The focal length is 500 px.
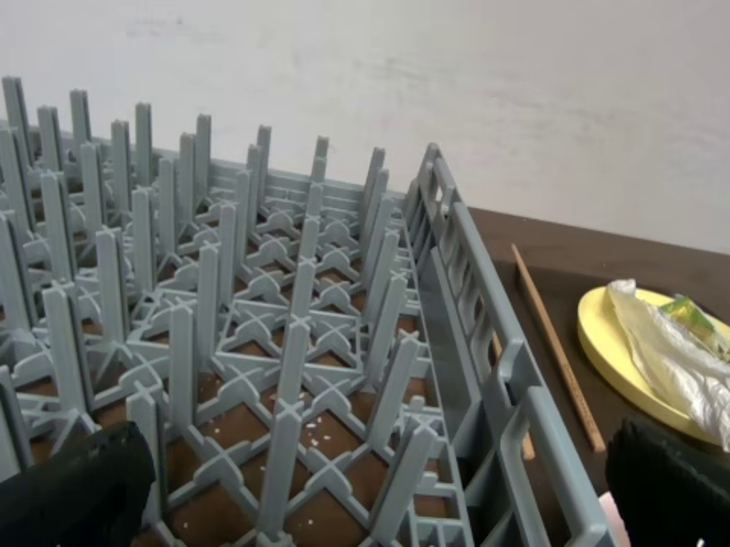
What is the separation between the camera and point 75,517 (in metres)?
0.080

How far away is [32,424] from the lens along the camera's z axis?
0.246 m

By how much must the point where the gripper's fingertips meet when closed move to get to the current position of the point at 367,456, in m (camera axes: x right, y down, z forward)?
(0.001, 0.069, 0.181)

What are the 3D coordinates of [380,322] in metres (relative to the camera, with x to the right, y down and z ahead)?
(0.010, 0.030, 0.296)

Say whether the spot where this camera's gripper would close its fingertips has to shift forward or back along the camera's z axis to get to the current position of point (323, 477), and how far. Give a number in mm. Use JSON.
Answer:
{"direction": "forward", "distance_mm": 153}

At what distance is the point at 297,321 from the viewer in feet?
0.760

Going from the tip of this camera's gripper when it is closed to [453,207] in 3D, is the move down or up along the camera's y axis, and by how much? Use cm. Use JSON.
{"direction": "up", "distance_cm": 8.3}

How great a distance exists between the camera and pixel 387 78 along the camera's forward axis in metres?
0.547

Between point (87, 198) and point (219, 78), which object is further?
point (219, 78)

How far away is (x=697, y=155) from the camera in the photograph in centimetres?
60.6

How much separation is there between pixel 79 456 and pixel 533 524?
179mm

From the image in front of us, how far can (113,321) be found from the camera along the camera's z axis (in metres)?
0.292

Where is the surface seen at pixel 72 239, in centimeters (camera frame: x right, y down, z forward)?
(-19.4, -2.3, 32.8)

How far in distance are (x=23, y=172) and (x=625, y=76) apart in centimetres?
59.7

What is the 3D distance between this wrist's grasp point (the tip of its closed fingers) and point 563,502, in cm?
12.0

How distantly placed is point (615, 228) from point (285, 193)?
1.461ft

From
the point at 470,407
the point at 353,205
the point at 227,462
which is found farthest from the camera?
the point at 353,205

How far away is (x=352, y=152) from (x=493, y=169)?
176 mm

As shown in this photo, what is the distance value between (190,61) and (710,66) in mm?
581

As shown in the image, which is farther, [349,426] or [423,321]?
[423,321]

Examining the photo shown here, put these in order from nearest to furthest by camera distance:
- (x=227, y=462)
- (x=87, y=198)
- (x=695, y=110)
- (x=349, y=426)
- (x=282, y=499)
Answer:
(x=282, y=499)
(x=227, y=462)
(x=349, y=426)
(x=87, y=198)
(x=695, y=110)

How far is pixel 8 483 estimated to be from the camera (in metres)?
0.072

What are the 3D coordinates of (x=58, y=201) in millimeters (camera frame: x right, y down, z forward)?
(-189, -44, 305)

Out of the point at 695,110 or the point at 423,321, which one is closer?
the point at 423,321

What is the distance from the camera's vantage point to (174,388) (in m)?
0.246

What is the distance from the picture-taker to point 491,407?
249 mm
